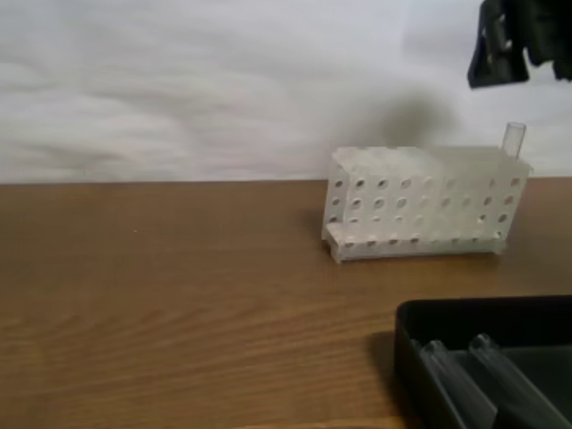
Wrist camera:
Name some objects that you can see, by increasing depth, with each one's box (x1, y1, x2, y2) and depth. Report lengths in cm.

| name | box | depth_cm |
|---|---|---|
| white test tube rack | [323, 123, 531, 262] | 47.1 |
| clear test tube | [501, 123, 526, 158] | 48.5 |

